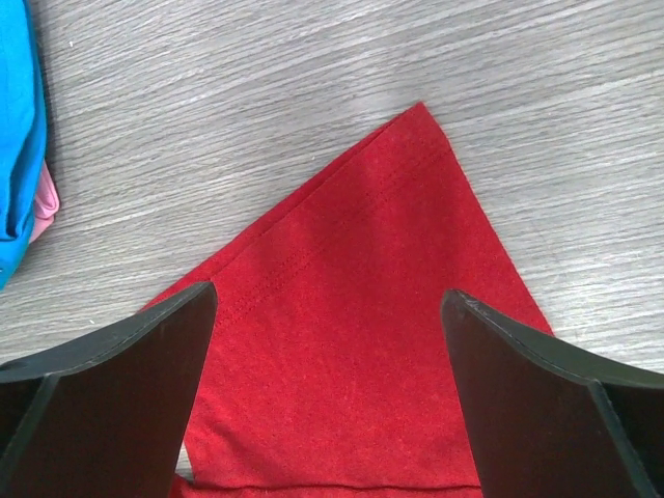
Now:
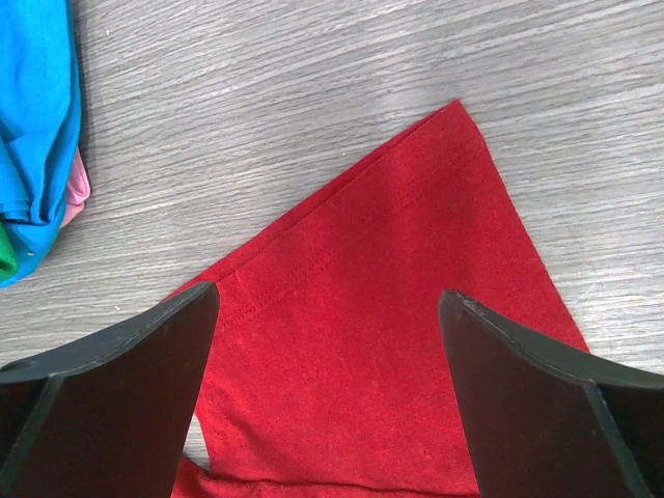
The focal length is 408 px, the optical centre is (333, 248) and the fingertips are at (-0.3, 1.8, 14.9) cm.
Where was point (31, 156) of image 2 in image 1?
out of view
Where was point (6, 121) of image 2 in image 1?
out of view
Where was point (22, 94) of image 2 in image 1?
out of view
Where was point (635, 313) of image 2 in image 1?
[597, 301]
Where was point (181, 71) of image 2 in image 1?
[147, 81]
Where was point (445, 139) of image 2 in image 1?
[411, 140]
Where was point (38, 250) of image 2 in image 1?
[7, 266]
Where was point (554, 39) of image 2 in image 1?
[509, 42]
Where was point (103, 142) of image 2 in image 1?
[70, 154]
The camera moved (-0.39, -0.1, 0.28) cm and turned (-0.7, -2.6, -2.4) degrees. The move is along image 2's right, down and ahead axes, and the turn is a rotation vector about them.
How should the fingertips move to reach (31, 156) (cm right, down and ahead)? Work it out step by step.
Same point in image 1: out of view, so can't triangulate
Depth by eye ≈ 20.5 cm
Right of the camera ≈ -15.4 cm
Down from the camera ≈ -4.7 cm
From the fingertips = (right, down, depth) - fingertips = (-15.4, -4.7, 20.5) - (-0.3, 1.8, 14.9) = (-15.1, -6.5, 5.6) cm
Between the fingers? no
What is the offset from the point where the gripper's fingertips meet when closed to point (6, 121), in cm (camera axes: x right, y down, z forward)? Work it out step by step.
Same point in image 1: out of view, so can't triangulate
Depth by eye ≈ 20.2 cm
Right of the camera ≈ -16.4 cm
Down from the camera ≈ -6.4 cm
From the fingertips = (right, down, depth) - fingertips = (-16.4, -6.4, 20.2) - (-0.3, 1.8, 14.9) = (-16.1, -8.2, 5.3) cm
Between the fingers? no
